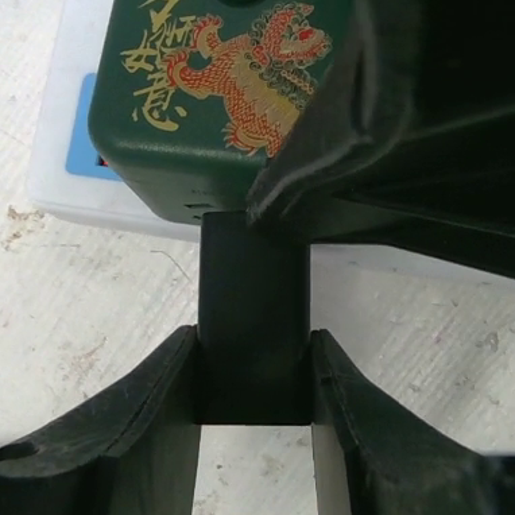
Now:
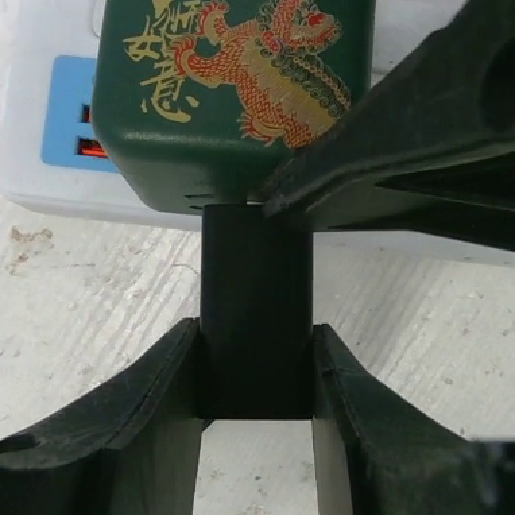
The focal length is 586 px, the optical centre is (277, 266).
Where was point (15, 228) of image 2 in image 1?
[11, 207]
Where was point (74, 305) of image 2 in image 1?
[60, 282]
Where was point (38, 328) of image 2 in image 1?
[26, 301]
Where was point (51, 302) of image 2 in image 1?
[39, 278]
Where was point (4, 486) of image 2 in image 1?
on the gripper
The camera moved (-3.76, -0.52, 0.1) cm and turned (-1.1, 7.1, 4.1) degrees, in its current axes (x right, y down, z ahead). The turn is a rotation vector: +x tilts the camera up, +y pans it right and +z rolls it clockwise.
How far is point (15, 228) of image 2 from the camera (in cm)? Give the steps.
Match in image 1: (11, 207)
Lens distortion: small
With the camera's turn undone = (11, 207) rotated by (1.1, -7.1, -4.1) degrees = (-87, 214)
Disparity in x = -87 - 15 = -102 px
Pixels from centre = -87 - 277 = -364 px
Depth = (focal length × move right - pixels from centre × move ahead) / disparity = (586 × (-3.76) - (-364) × 0.1) / (-102) = (-2203.36 - (-36.4)) / (-102) = -2166.96 / (-102) = 21.2 cm
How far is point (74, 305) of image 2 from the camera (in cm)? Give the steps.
Match in image 1: (60, 282)
Lens distortion: small
With the camera's turn undone = (60, 282) rotated by (1.1, -7.1, -4.1) degrees = (-25, 290)
Disparity in x = -25 - 74 = -99 px
Pixels from centre = -25 - 277 = -302 px
Depth = (focal length × move right - pixels from centre × move ahead) / disparity = (586 × (-3.76) - (-302) × 0.1) / (-99) = (-2203.36 - (-30.2)) / (-99) = -2173.16 / (-99) = 22.0 cm
